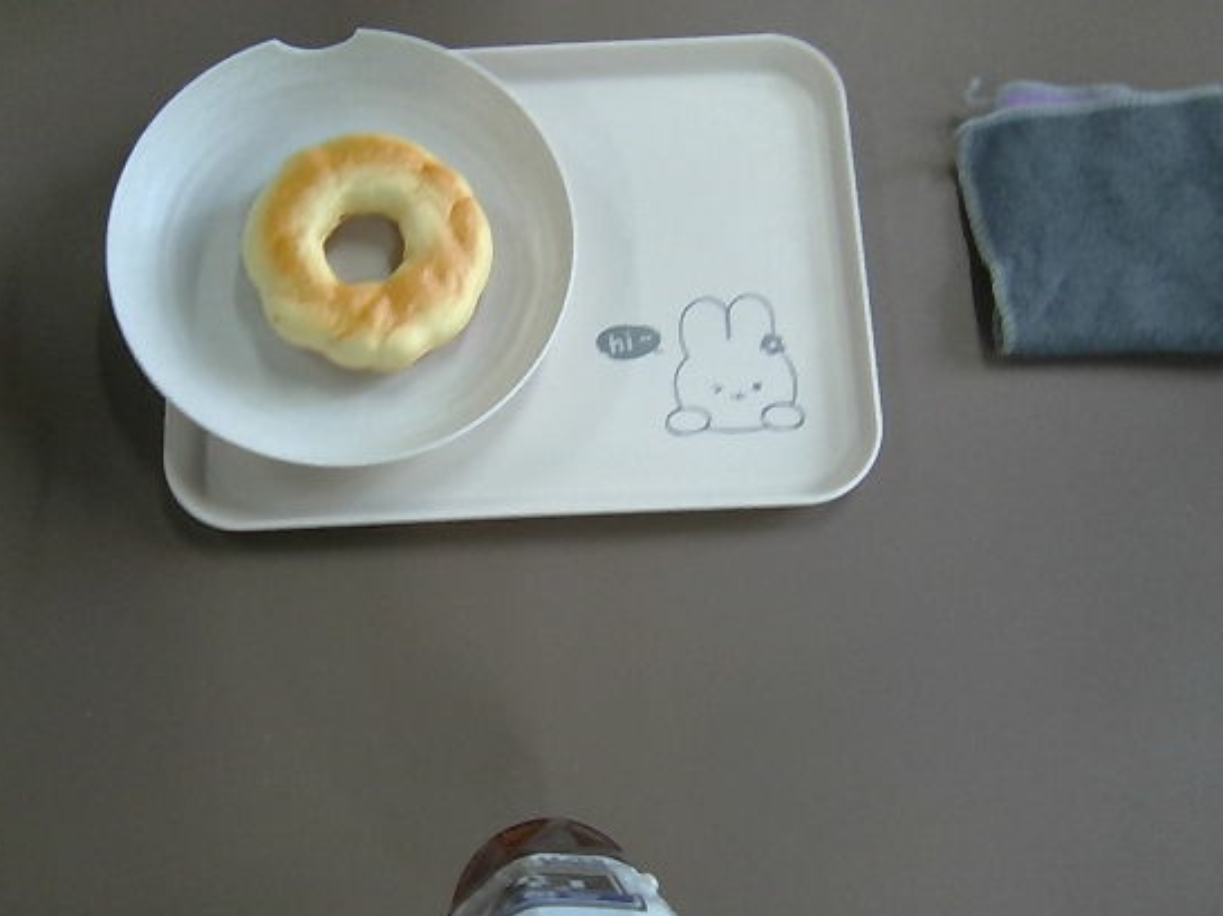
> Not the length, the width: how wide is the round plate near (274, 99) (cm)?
Maybe 19.9 cm.
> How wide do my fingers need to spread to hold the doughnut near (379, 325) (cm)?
I'd estimate 10.3 cm.
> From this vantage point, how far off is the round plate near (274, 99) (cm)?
Roughly 46.7 cm from the viewpoint.
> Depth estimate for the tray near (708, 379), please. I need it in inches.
Somewhere near 18.0 in.
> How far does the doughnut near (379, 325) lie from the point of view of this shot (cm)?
I'd estimate 43.1 cm.
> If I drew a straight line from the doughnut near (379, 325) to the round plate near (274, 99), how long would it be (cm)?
Just about 12.7 cm.
